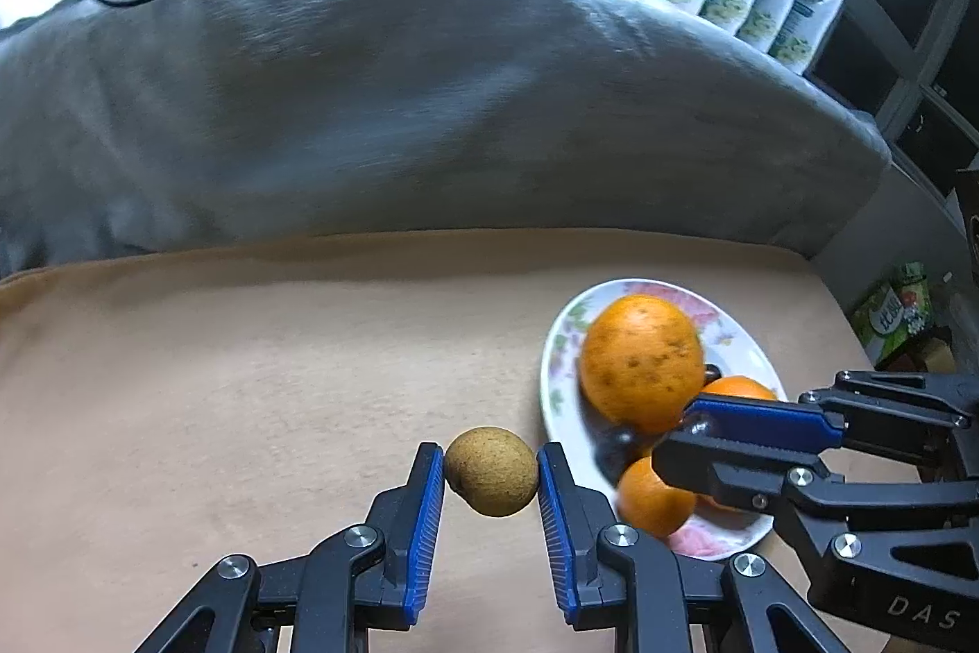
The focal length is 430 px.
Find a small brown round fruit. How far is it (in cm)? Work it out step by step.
Location: (489, 465)
Endpoints: (456, 438), (529, 502)
Apparent size = √((529 - 456)² + (502 - 438)²) = 97 px
Physical size ≈ 2.7 cm
Distance = focal length × physical size / apparent size = 430 × 2.7 / 97 = 12.0 cm
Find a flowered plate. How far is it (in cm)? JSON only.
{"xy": [712, 533], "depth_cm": 18.8}
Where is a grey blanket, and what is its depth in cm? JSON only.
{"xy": [327, 82], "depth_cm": 17.1}
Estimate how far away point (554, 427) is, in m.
0.199
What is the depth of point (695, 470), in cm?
11.6
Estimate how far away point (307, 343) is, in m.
0.227
